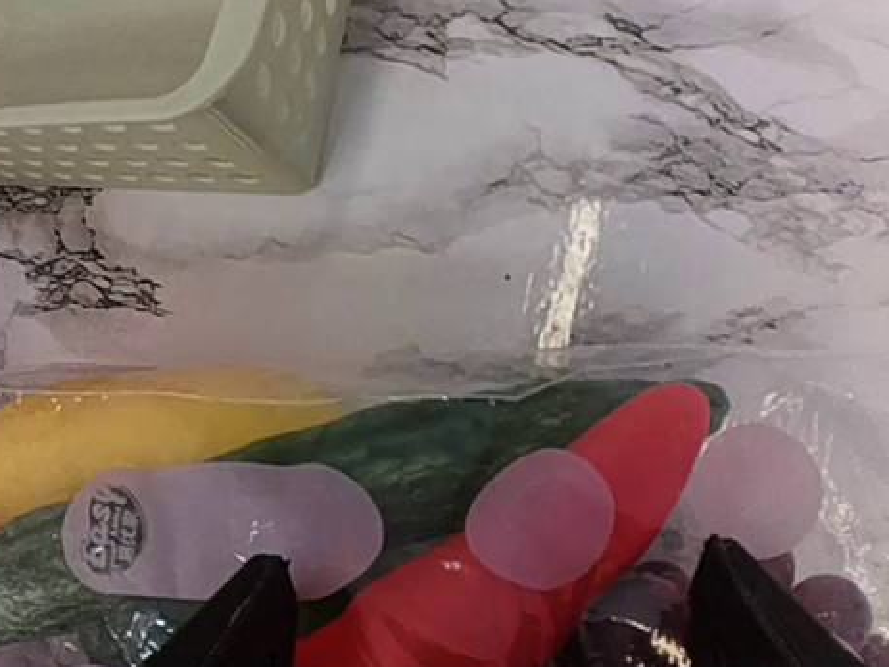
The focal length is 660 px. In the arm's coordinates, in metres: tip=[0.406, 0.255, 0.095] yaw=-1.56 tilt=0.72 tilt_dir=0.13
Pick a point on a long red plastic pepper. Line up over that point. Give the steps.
Long red plastic pepper: at (442, 641)
Where the gripper would land: (498, 576)
Error right in the picture ≈ -0.009 m
Error up in the picture ≈ -0.011 m
Picture right, in the arm's axes = (cos(yaw), sin(yaw)) = (cos(-1.56), sin(-1.56)) = (0.011, -1.000)
Picture up, in the arm's axes = (-sin(yaw), cos(yaw)) = (1.000, 0.011)
Move = error right × picture right + error up × picture up = -0.009 × (0.011, -1.000) + (-0.011) × (1.000, 0.011) = (-0.011, 0.009) m
Goal = tip + move = (0.406, 0.255) + (-0.011, 0.009) = (0.395, 0.264) m
Distance to move = √((-0.011)² + 0.009²) = 0.014 m
Already lined up (within 0.02 m)? 0.014 < 0.02, so yes
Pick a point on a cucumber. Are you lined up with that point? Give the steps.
Cucumber: at (425, 454)
Where the gripper would land: (498, 576)
Error right in the picture ≈ -0.015 m
Error up in the picture ≈ 0.019 m
Picture right, in the arm's axes = (cos(yaw), sin(yaw)) = (cos(-1.56), sin(-1.56)) = (0.011, -1.000)
Picture up, in the arm's axes = (-sin(yaw), cos(yaw)) = (1.000, 0.011)
Move = error right × picture right + error up × picture up = -0.015 × (0.011, -1.000) + 0.019 × (1.000, 0.011) = (0.019, 0.015) m
Goal = tip + move = (0.406, 0.255) + (0.019, 0.015) = (0.425, 0.270) m
Distance to move = √(0.019² + 0.015²) = 0.024 m
Lined up (within 0.02 m)? 0.024 ≥ 0.02, so no
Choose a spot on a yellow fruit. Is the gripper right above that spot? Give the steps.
Yellow fruit: at (31, 454)
Where the gripper would land: (498, 576)
Error right in the picture ≈ -0.120 m
Error up in the picture ≈ 0.011 m
Picture right, in the arm's axes = (cos(yaw), sin(yaw)) = (cos(-1.56), sin(-1.56)) = (0.011, -1.000)
Picture up, in the arm's axes = (-sin(yaw), cos(yaw)) = (1.000, 0.011)
Move = error right × picture right + error up × picture up = -0.120 × (0.011, -1.000) + 0.011 × (1.000, 0.011) = (0.010, 0.120) m
Goal = tip + move = (0.406, 0.255) + (0.010, 0.120) = (0.416, 0.375) m
Distance to move = √(0.010² + 0.120²) = 0.120 m
Lined up (within 0.02 m)? 0.120 ≥ 0.02, so no
